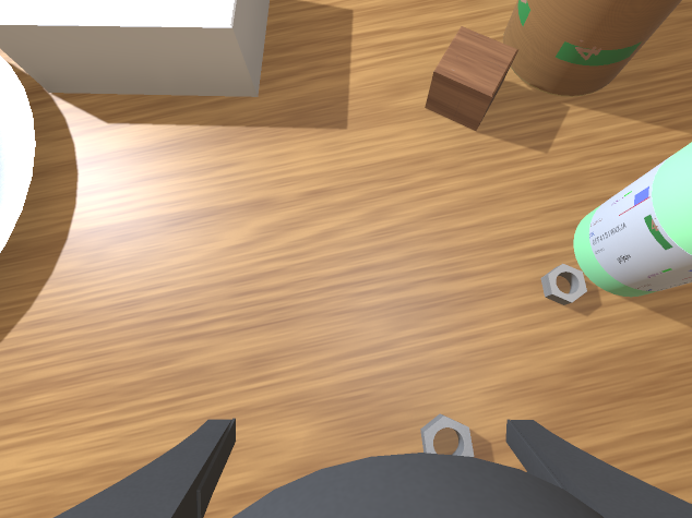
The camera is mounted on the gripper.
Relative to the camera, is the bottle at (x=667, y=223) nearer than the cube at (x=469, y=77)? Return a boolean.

true

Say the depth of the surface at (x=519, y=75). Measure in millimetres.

around 229 millimetres

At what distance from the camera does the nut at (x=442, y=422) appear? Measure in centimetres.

around 17.9 centimetres

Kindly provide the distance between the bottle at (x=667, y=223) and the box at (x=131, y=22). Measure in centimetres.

around 23.4 centimetres

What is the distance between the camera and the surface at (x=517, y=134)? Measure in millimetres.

around 225 millimetres

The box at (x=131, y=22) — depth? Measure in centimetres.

around 18.9 centimetres

